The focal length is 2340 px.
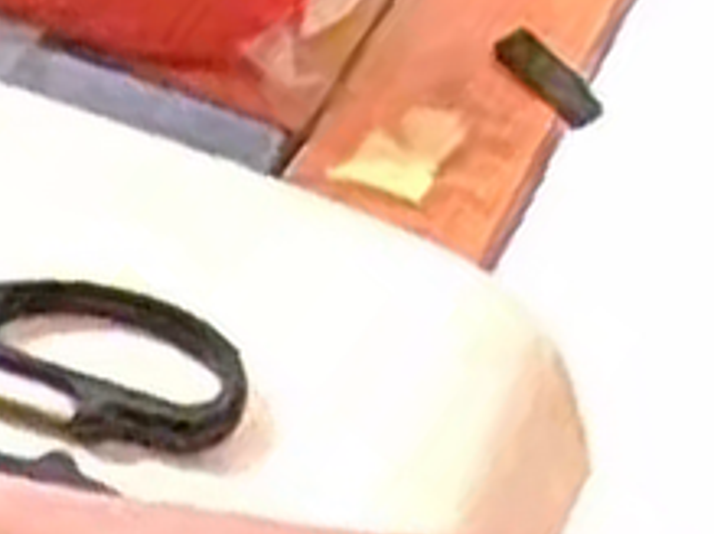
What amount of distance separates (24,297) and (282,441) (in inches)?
2.51

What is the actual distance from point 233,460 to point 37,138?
0.10 m

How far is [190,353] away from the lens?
0.49m

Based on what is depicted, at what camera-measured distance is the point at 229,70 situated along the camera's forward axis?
1.849ft

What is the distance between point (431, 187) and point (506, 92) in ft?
0.12

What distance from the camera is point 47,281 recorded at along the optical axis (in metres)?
0.50

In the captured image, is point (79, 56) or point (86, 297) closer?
point (86, 297)

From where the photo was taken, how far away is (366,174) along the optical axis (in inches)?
21.50

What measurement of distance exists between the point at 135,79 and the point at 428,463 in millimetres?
131

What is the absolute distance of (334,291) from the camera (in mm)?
516

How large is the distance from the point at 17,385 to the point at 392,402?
7.9cm

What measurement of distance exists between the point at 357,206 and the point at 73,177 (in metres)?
0.07

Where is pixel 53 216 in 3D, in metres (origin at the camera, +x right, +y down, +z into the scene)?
(-0.067, -0.011, 0.517)

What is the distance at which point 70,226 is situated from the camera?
0.52 meters

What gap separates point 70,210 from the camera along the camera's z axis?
51.7 centimetres

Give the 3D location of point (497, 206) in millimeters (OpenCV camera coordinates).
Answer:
(32, -14, 554)

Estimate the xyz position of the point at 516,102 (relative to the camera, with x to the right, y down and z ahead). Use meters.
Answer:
(0.038, -0.040, 0.569)

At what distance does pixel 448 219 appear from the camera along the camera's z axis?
0.55 metres

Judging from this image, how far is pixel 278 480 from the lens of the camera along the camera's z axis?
0.48m
